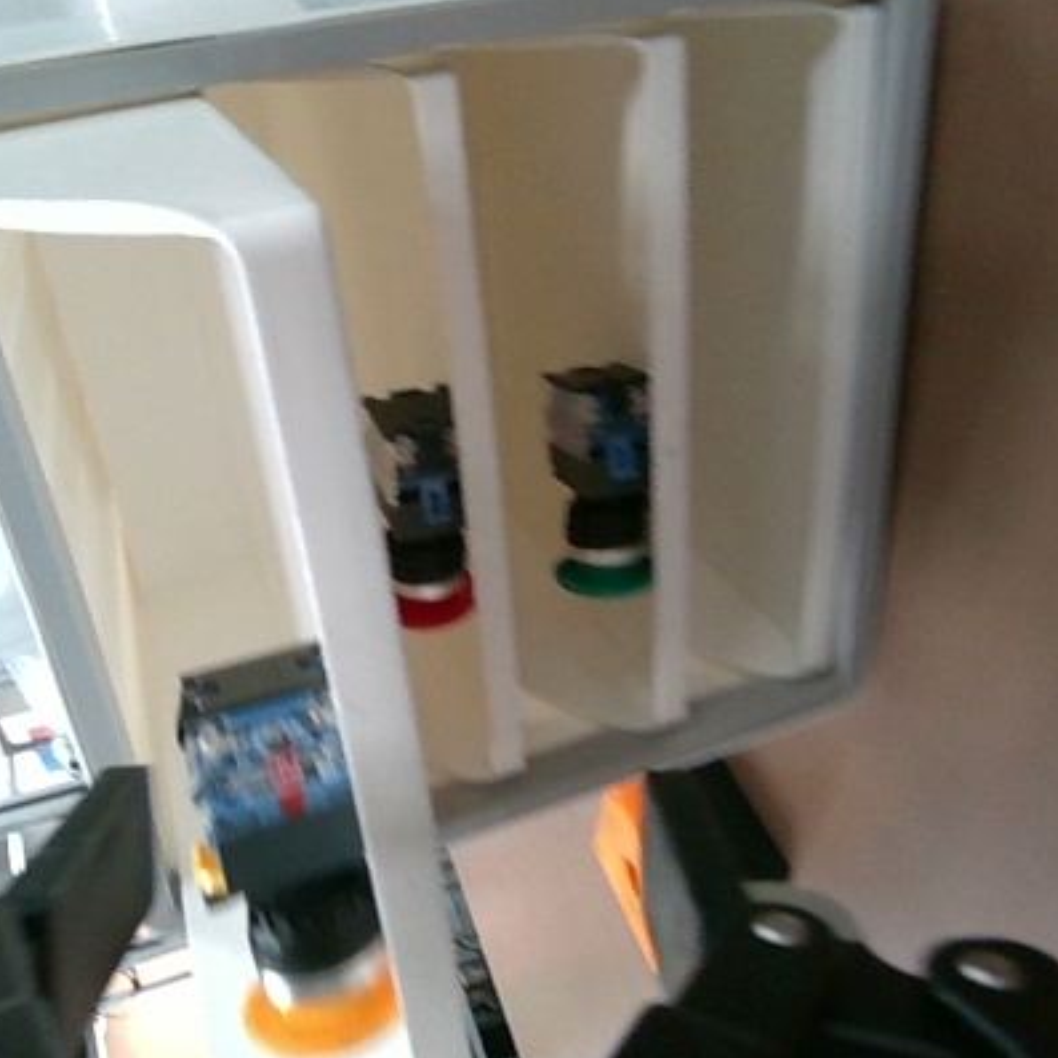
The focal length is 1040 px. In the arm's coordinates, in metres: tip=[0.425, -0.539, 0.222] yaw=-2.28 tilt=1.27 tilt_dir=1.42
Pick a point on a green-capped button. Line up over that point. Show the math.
Green-capped button: at (608, 574)
Where the gripper would land: right of the image
Offset right in the image ≈ -0.140 m
Offset up in the image ≈ -0.101 m
Image right, in the arm's axes = (cos(yaw), sin(yaw)) = (cos(-2.28), sin(-2.28)) = (-0.651, -0.759)
Image up, in the arm's axes = (-sin(yaw), cos(yaw)) = (0.759, -0.651)
Move = offset right × image right + offset up × image up = -0.140 × (-0.651, -0.759) + (-0.101) × (0.759, -0.651) = (0.014, 0.172) m
Goal = tip + move = (0.425, -0.539) + (0.014, 0.172) = (0.439, -0.367) m
Distance to move = √(0.014² + 0.172²) = 0.173 m
Already lined up (within 0.02 m)? 0.173 ≥ 0.02, so no
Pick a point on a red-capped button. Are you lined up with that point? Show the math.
Red-capped button: at (430, 579)
Where the gripper would land: right of the image
Offset right in the image ≈ -0.149 m
Offset up in the image ≈ -0.090 m
Image right, in the arm's axes = (cos(yaw), sin(yaw)) = (cos(-2.28), sin(-2.28)) = (-0.651, -0.759)
Image up, in the arm's axes = (-sin(yaw), cos(yaw)) = (0.759, -0.651)
Move = offset right × image right + offset up × image up = -0.149 × (-0.651, -0.759) + (-0.090) × (0.759, -0.651) = (0.029, 0.172) m
Goal = tip + move = (0.425, -0.539) + (0.029, 0.172) = (0.454, -0.367) m
Distance to move = √(0.029² + 0.172²) = 0.174 m
Lined up (within 0.02 m)? 0.174 ≥ 0.02, so no
